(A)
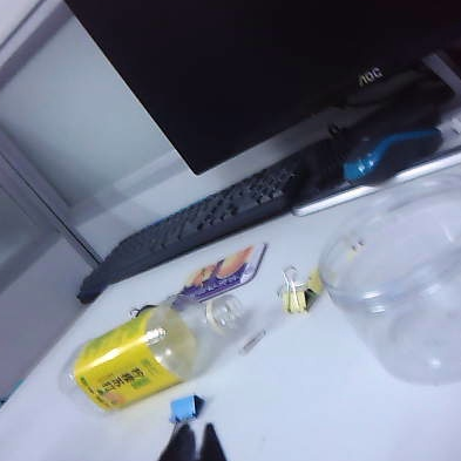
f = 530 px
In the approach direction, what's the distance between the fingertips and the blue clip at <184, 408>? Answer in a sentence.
For the fingertips to be even with the blue clip at <184, 408>, the arm must advance 20.2 cm.
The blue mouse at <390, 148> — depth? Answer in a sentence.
Along the camera's viewing axis, the blue mouse at <390, 148> is 48.6 cm out.
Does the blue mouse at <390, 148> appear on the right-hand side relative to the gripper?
yes
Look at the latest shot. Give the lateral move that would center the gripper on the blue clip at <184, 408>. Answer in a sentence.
The side offset from the fingertips to the blue clip at <184, 408> works out to 4.4 cm to the left.
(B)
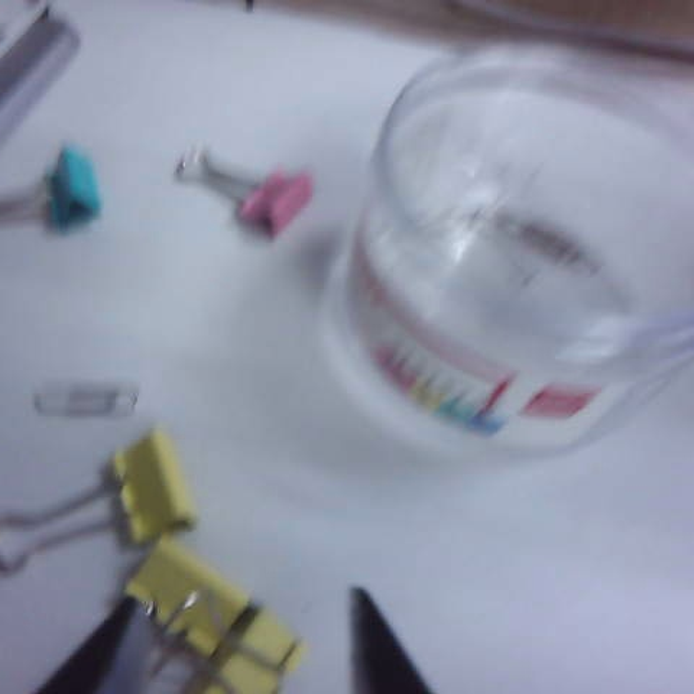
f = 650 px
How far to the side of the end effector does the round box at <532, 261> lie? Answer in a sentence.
Relative to the jaws, the side-to-side position of the round box at <532, 261> is 8.5 cm to the right.
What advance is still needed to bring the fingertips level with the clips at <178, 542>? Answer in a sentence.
The along-axis distance from the fingertips to the clips at <178, 542> works out to 5.8 cm.
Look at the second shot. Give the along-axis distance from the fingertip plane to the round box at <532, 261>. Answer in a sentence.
Along the tool axis, the round box at <532, 261> sits beyond the tool tip by 15.3 cm.
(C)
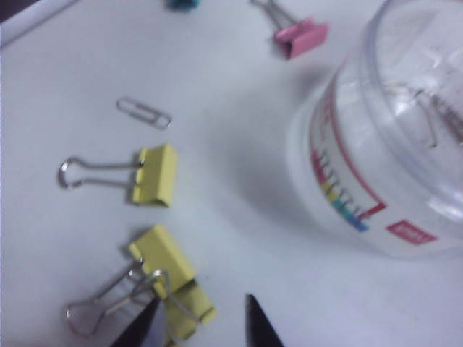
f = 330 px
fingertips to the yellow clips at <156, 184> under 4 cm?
no
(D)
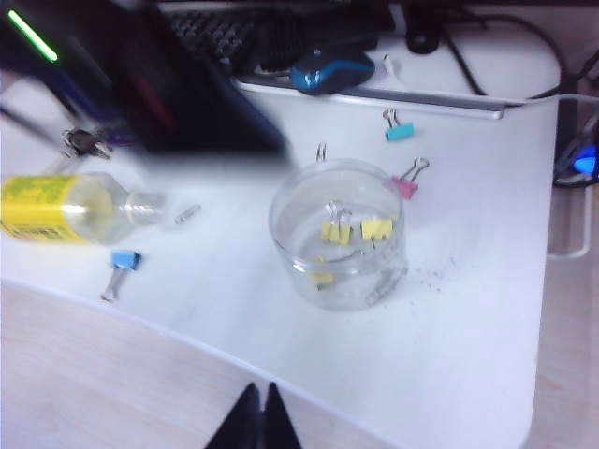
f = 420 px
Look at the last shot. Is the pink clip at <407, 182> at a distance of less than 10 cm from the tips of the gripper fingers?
no
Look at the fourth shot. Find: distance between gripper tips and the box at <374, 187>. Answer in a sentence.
The Euclidean distance from the gripper fingertips to the box at <374, 187> is 26.1 cm.
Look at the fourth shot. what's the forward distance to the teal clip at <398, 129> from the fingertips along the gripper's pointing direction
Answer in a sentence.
The approach-axis offset between the TCP and the teal clip at <398, 129> is 34.2 cm.
